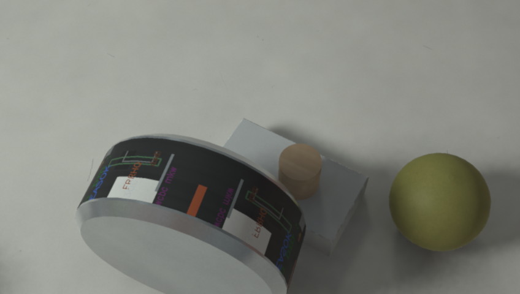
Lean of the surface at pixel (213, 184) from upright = 73 degrees
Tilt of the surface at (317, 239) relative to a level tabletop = 90 degrees
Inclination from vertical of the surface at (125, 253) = 0 degrees
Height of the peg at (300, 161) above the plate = 0.7 inches
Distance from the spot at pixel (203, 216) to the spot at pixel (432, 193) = 4.0 inches
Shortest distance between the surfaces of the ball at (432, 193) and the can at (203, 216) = 1.7 inches
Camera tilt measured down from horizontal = 58 degrees
